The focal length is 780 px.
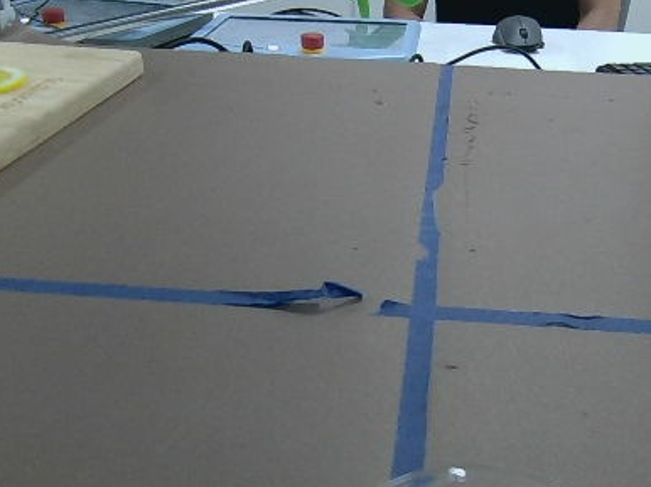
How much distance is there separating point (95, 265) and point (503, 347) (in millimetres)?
182

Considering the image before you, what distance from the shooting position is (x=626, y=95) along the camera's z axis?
23.65 inches

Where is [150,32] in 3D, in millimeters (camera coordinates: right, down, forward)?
(-230, -279, 1089)

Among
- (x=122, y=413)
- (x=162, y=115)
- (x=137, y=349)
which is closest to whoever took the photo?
(x=122, y=413)

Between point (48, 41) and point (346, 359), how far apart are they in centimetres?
51.2

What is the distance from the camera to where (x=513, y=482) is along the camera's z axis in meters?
0.191

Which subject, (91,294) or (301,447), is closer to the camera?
(301,447)

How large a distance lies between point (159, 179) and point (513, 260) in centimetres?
20.1

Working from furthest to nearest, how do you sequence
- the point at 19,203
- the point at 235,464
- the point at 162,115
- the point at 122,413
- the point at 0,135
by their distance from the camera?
1. the point at 162,115
2. the point at 0,135
3. the point at 19,203
4. the point at 122,413
5. the point at 235,464

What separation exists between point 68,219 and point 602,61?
917 millimetres

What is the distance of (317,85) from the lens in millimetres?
612

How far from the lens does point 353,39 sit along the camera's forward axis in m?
1.066

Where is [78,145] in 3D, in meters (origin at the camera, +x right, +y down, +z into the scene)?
(-0.146, -0.057, 0.486)

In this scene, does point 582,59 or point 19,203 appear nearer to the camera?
point 19,203

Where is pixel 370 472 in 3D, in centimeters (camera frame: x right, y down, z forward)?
(1.4, 7.0, 23.4)

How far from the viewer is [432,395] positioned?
0.879 ft

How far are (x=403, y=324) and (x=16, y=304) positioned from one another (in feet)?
0.512

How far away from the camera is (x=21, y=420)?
0.853ft

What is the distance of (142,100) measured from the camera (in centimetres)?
57.0

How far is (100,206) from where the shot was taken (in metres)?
0.409

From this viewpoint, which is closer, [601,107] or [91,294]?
[91,294]

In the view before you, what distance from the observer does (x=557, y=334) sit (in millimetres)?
301

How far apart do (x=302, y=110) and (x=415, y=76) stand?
0.416ft
